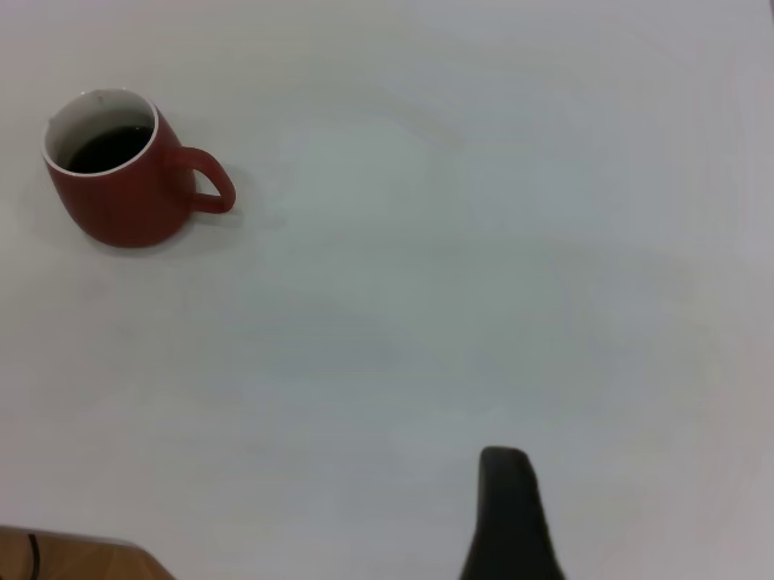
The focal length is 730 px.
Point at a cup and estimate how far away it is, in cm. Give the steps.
Position in the image: (122, 199)
Endpoints: (99, 90), (167, 237)
Span in the image = √((167 - 99)² + (237 - 90)²) = 162 px
True span ≈ 11.4 cm
Distance from the camera = focal length × true span / span in the image = 730 × 11.4 / 162 = 51.4 cm
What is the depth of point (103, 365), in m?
0.520
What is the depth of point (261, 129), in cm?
62.3
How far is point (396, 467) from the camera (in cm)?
48.3
